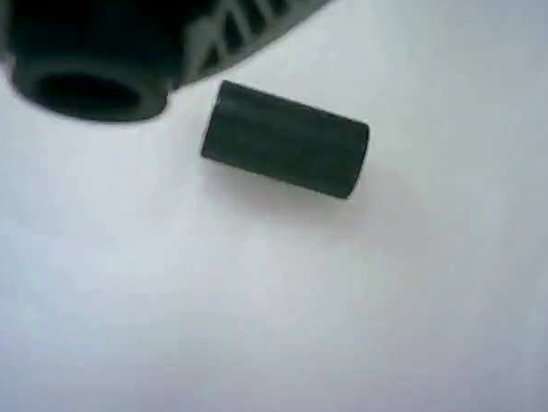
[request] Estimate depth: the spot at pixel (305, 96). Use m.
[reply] 0.209 m.
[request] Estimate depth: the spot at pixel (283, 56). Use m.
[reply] 0.206 m.
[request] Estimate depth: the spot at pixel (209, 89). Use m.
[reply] 0.209 m.
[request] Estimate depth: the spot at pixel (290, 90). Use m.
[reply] 0.209 m.
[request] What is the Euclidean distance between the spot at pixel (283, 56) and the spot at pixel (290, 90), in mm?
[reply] 17 mm.
